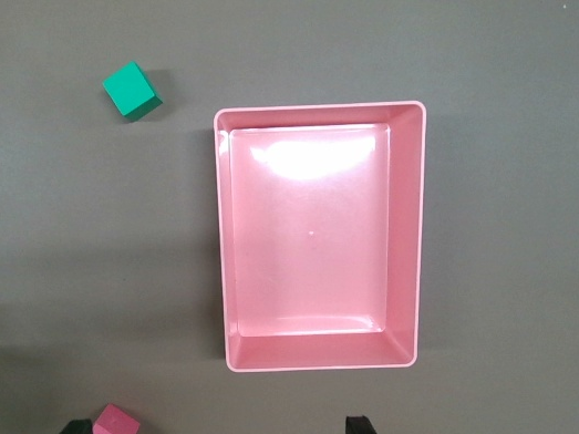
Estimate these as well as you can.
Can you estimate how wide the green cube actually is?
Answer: 0.050 m
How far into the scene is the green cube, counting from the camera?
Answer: 0.527 m
